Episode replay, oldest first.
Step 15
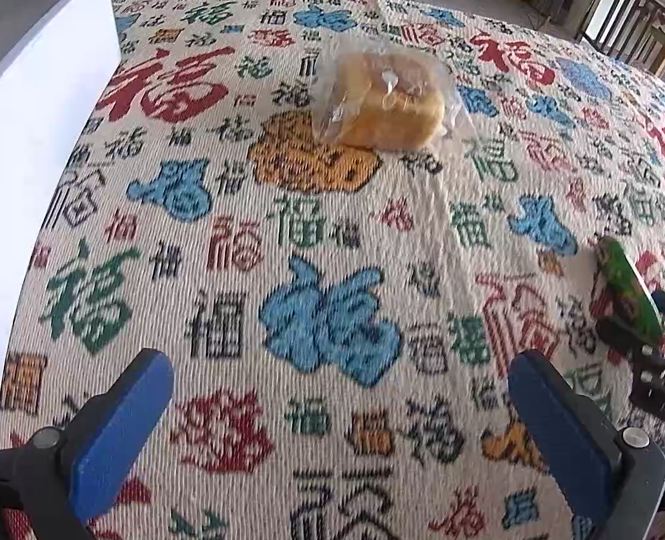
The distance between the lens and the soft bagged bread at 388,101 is 23.6 cm.
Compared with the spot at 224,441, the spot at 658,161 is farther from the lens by 17.5 cm.
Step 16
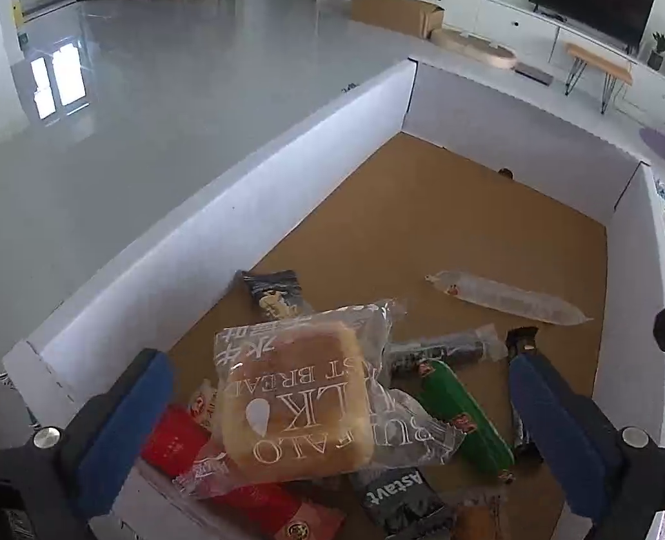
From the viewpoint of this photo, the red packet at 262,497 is 18.0 cm away.
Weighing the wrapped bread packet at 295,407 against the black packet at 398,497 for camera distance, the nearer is the wrapped bread packet.
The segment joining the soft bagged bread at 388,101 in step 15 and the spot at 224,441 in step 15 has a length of 21.7 cm.
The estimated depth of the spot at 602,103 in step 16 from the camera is 199.3 cm.
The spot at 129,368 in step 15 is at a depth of 9.1 cm.
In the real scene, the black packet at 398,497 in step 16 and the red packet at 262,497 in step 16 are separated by 6.9 cm, point to point.
